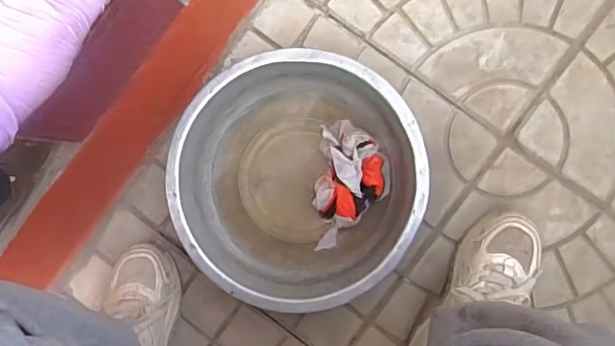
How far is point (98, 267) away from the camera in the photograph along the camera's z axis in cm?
80.8

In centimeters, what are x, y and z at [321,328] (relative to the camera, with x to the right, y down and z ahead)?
(2.0, 22.7, 78.3)

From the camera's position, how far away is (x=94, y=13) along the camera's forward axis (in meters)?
0.359

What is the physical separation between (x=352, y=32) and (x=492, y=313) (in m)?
0.456

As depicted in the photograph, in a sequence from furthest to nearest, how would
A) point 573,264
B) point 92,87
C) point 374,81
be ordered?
point 573,264, point 374,81, point 92,87

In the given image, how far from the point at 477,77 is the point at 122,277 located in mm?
571

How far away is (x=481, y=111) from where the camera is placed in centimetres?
75.9

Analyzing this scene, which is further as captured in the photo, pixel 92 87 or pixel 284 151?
pixel 284 151

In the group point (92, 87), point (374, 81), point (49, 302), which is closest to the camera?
point (49, 302)

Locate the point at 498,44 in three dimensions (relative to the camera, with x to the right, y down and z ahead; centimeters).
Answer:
(27.0, -18.1, 76.6)

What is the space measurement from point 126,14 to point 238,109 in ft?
0.703

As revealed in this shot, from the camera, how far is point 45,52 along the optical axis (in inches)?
13.44

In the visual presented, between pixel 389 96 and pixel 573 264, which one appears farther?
pixel 573 264

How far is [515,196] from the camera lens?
0.758 metres

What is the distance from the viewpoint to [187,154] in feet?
2.322

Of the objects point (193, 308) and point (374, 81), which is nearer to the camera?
point (374, 81)

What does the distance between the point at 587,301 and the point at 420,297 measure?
0.235 m

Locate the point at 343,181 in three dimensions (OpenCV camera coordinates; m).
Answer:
(0.048, 0.011, 0.719)

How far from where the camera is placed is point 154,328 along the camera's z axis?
70.5 cm

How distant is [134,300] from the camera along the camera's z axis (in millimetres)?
712

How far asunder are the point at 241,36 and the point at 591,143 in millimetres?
517

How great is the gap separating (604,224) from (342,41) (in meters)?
0.443

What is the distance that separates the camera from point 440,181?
2.500 feet
